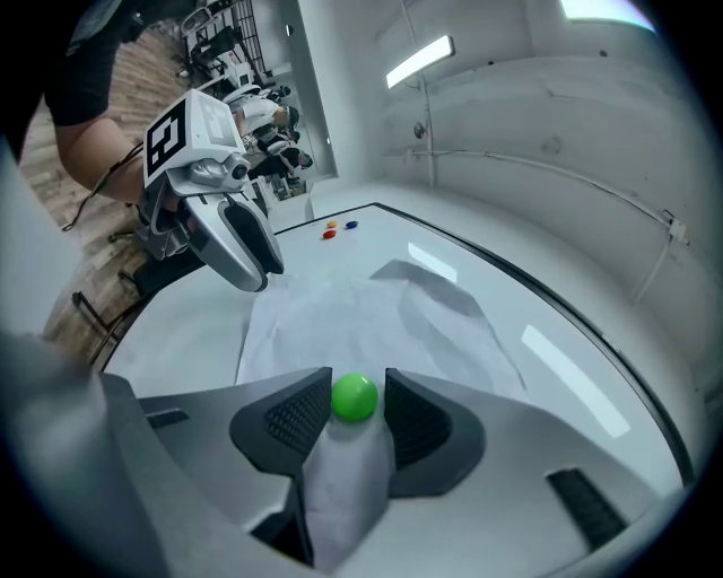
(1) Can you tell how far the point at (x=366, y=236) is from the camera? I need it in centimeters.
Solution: 31.2cm
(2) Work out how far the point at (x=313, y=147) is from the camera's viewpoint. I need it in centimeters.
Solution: 297.9cm
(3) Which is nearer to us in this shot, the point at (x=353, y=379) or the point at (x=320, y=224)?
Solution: the point at (x=353, y=379)
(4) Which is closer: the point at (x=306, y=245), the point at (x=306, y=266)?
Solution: the point at (x=306, y=266)
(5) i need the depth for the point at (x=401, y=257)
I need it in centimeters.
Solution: 22.8cm
